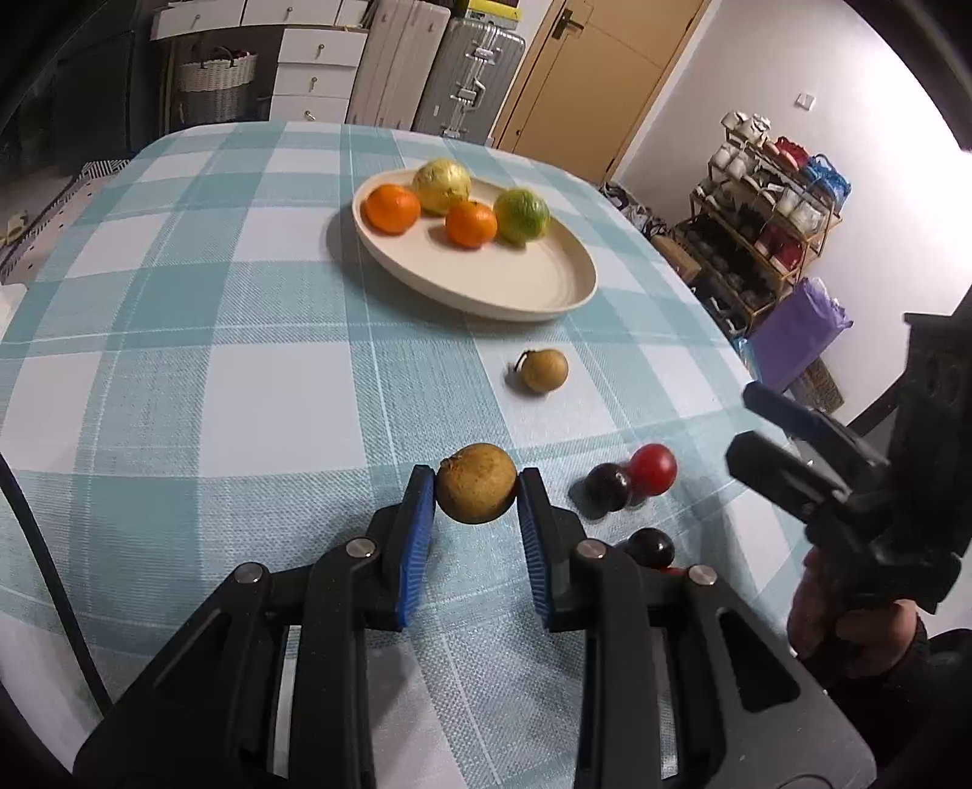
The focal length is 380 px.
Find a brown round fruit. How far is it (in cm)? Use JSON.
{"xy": [477, 490], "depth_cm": 11.4}
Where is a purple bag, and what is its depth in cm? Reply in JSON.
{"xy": [796, 328], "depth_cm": 105.8}
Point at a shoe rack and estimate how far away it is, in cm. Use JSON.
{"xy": [766, 243], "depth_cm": 116.7}
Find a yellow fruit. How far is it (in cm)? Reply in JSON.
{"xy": [442, 186], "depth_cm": 26.7}
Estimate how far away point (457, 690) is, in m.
0.107
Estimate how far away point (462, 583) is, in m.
0.137
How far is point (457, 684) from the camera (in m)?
0.109
